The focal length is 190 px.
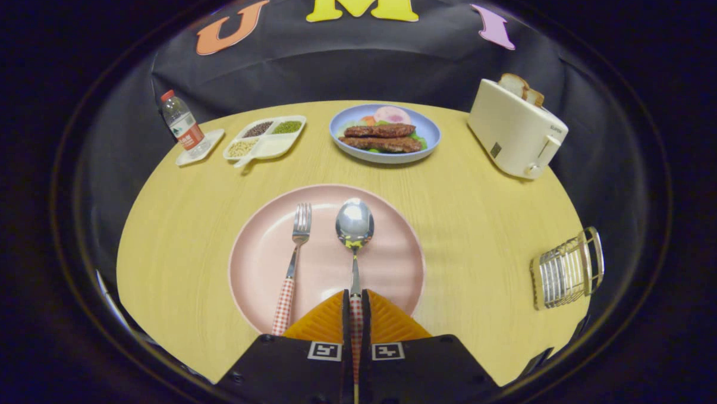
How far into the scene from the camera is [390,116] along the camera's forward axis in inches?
14.75

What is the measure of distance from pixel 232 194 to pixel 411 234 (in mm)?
273

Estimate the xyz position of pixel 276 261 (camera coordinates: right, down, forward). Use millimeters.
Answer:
(-91, 74, 188)

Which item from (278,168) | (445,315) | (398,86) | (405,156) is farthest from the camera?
(398,86)

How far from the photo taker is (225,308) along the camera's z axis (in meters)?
0.148

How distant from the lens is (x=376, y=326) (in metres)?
0.082

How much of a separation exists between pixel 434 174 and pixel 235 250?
0.303 metres

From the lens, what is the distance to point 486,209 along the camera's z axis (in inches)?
9.55

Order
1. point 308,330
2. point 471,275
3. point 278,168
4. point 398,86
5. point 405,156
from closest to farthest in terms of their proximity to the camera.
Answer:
point 308,330 < point 471,275 < point 405,156 < point 278,168 < point 398,86

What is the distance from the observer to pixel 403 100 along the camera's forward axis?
1.820ft

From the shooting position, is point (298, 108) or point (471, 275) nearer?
point (471, 275)

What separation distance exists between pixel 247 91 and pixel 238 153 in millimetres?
419

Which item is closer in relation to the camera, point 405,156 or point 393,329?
point 393,329

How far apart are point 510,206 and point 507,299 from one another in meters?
0.176

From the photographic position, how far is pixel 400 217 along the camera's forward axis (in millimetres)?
200

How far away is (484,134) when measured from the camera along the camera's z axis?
0.317 metres

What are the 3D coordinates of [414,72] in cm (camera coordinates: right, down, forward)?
(17.6, -48.3, 45.9)

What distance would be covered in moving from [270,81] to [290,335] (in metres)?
0.724

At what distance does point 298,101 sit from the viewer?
548 millimetres

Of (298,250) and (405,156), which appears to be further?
(405,156)

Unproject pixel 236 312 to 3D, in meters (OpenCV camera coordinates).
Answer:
(-0.141, 0.141, 0.148)

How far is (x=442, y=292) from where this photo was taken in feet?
0.556

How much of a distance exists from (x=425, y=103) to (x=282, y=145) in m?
0.526
